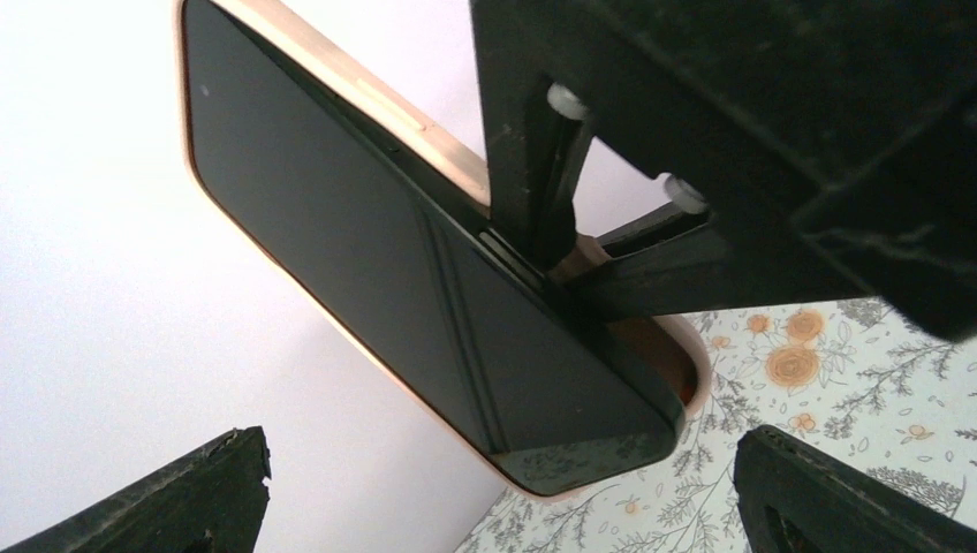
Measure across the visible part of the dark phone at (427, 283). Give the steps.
Real size ≈ 14.5 cm
Edge pixels: (185, 55), (627, 471)
Size in the image = √((627 − 185)² + (471 − 55)²) = 607 px
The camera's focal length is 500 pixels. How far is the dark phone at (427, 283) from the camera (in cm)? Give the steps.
Depth = focal length × real size ÷ size in the image = 500 × 14.5 ÷ 607 = 11.9 cm
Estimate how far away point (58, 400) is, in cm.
33.0
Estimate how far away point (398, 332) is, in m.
0.135
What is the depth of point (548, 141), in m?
0.081
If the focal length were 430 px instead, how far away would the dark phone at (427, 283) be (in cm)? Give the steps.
Depth = focal length × real size ÷ size in the image = 430 × 14.5 ÷ 607 = 10.3 cm
